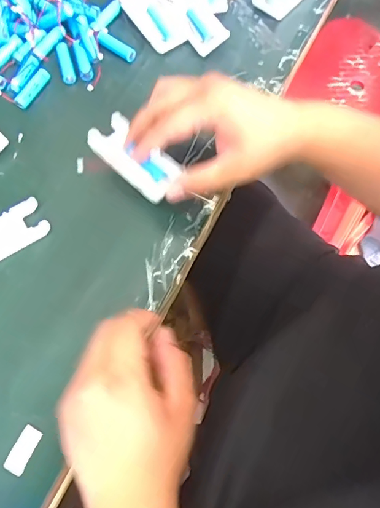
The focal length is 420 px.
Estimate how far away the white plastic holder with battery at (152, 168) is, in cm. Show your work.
Opposite edges: (90, 128), (165, 194)
Real size ~ 9.4 cm
Size in the image = sqrt((165 - 90)**2 + (194 - 128)**2) = 100 px
Depth = focal length * real size / size in the image = 420 * 9.4 / 100 = 39.5 cm
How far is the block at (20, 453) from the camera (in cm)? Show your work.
Opposite edges: (34, 427), (10, 473)
Real size ~ 4.2 cm
Size in the image = sqrt((34 - 10)**2 + (473 - 427)**2) = 52 px
Depth = focal length * real size / size in the image = 420 * 4.2 / 52 = 33.9 cm
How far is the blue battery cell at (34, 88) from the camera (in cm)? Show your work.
Opposite edges: (47, 71), (18, 106)
Real size ~ 5.0 cm
Size in the image = sqrt((47 - 18)**2 + (106 - 71)**2) = 45 px
Depth = focal length * real size / size in the image = 420 * 5.0 / 45 = 46.7 cm
